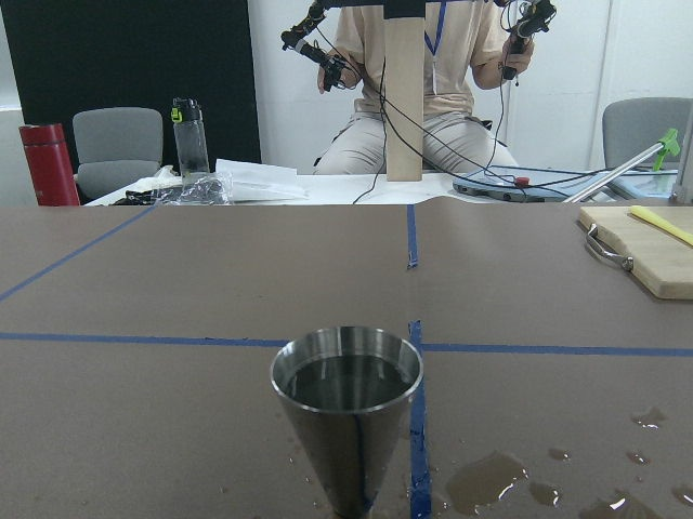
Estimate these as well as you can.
1. Now find how far point (552, 391) is from point (601, 91). (Unit: meters)
Point (601, 91) and point (552, 391) sit about 2.55 m from each other.
2. How far does point (459, 71) lie from the point of view of this shot (meters)?
Point (459, 71) appears at a camera distance of 1.64 m.
3. Where along the depth axis is point (601, 91), counting from the camera (meters)?
In this image, the depth of point (601, 91) is roughly 2.44 m.
4. Please compare point (552, 391) and point (475, 69) and say which is nearer to the camera.
When point (552, 391) and point (475, 69) are compared by distance to the camera, the closer is point (552, 391).
